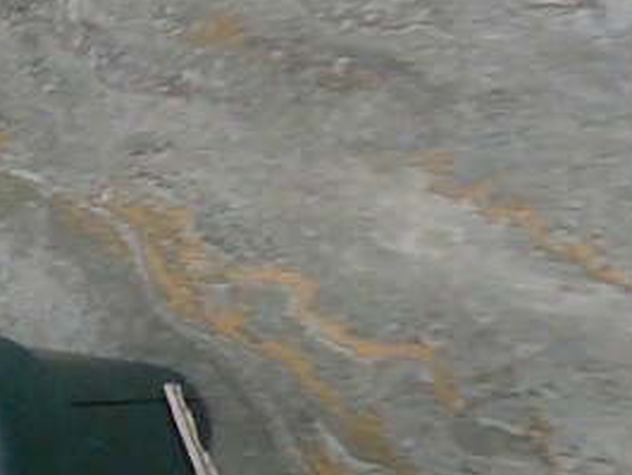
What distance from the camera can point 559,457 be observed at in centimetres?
14.9

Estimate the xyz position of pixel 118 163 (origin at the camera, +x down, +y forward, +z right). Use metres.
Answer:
(-0.014, 0.169, -0.037)

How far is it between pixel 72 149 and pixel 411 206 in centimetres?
6.4

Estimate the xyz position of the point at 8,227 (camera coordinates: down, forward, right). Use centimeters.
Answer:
(-0.2, 17.1, -5.8)

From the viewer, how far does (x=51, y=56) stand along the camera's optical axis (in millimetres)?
175

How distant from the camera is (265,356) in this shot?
0.16 meters

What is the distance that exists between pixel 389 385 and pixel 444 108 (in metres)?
0.05

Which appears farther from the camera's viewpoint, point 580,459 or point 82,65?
point 82,65

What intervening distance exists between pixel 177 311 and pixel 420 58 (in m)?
0.06

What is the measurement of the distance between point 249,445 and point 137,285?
3.4cm

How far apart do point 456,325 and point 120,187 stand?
0.07 meters

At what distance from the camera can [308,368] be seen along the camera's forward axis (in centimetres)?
15.8

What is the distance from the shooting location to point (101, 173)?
16.9 cm

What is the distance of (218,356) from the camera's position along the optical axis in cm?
16.1

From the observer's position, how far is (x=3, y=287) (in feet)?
0.56

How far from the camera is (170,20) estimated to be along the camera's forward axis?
0.17 metres

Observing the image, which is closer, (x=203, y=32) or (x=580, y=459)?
(x=580, y=459)

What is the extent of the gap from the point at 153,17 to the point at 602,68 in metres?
0.08

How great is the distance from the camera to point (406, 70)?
0.16 m

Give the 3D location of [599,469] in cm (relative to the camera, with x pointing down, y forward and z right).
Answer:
(3.6, 14.8, 4.4)
